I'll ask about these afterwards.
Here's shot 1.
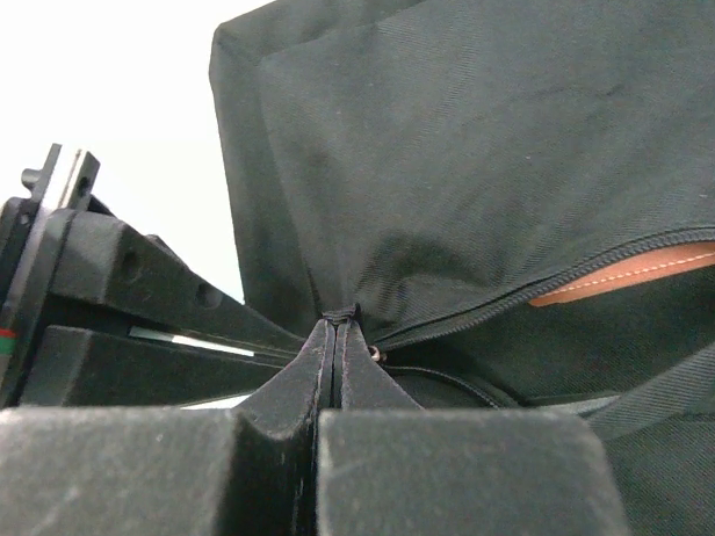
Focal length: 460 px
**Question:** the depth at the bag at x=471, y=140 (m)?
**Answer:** Approximately 0.185m

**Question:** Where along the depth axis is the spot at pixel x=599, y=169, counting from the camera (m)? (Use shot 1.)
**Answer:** Approximately 0.168m

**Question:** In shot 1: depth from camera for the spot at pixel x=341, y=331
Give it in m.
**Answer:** Approximately 0.133m

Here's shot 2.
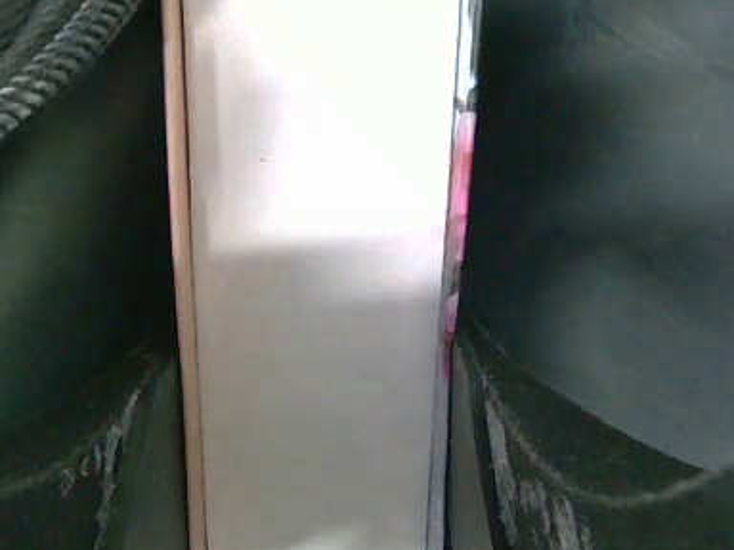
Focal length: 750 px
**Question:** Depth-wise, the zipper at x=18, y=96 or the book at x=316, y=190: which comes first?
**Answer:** The zipper

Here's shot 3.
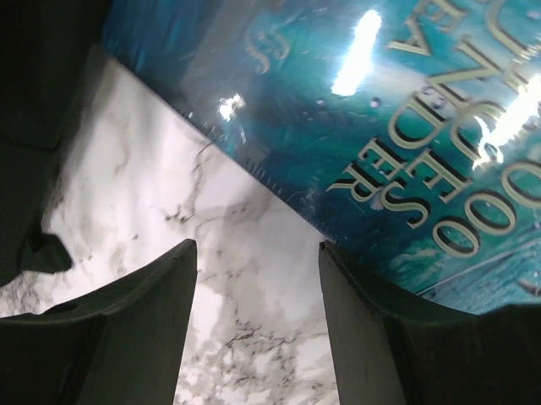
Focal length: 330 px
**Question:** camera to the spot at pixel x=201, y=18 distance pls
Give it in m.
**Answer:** Approximately 0.117m

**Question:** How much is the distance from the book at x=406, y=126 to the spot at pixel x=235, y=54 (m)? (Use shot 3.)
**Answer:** Approximately 0.063m

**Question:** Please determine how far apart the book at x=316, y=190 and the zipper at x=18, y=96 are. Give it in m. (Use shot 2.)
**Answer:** Approximately 0.043m

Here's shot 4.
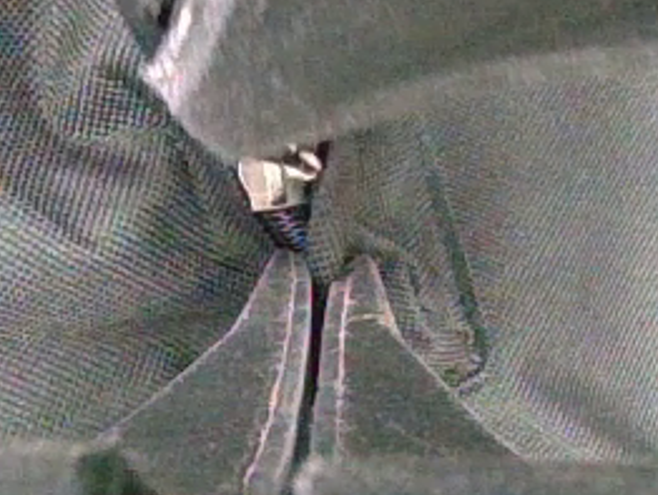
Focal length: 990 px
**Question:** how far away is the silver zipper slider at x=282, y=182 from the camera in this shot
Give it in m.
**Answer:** Approximately 0.145m

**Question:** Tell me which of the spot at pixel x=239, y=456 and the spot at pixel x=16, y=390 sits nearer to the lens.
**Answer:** The spot at pixel x=239, y=456

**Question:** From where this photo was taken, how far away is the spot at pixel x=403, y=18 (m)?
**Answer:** Approximately 0.086m

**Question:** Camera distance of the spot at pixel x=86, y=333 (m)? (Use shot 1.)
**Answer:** Approximately 0.106m

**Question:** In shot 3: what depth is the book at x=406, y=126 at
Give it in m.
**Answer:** Approximately 0.102m

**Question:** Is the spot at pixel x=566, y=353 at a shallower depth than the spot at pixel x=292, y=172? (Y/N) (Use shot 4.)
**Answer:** N

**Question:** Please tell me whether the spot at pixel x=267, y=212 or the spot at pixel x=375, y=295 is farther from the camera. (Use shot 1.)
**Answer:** The spot at pixel x=267, y=212

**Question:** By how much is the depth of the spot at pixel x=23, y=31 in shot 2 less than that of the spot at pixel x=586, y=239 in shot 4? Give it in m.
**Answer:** 0.086m

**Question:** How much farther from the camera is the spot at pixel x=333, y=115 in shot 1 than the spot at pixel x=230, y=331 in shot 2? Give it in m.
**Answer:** 0.087m

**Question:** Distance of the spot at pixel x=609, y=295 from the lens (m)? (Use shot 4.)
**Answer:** Approximately 0.180m

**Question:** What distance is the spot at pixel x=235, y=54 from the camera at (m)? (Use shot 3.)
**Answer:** Approximately 0.116m

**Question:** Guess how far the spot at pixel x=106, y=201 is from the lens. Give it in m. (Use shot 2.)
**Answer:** Approximately 0.115m

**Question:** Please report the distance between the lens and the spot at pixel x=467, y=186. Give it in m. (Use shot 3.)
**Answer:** Approximately 0.100m

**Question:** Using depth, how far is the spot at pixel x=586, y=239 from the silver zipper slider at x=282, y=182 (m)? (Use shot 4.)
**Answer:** Approximately 0.064m

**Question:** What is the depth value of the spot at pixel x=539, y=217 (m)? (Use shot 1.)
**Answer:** Approximately 0.172m

